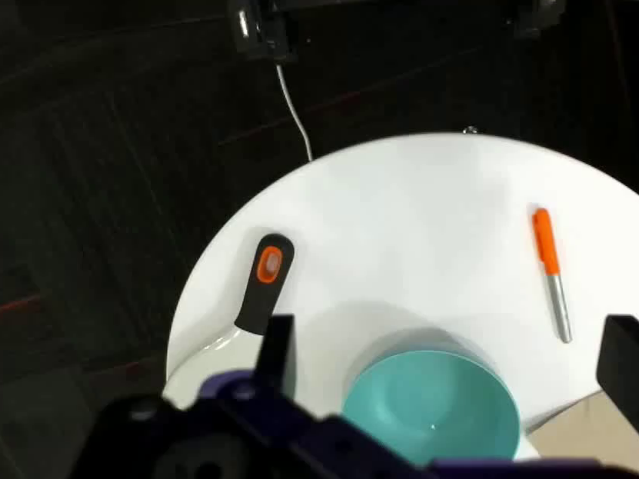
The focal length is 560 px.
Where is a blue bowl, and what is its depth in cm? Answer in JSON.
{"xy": [429, 401], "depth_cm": 62.3}
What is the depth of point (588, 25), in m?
1.103
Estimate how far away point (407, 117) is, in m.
1.198
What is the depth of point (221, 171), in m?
1.292
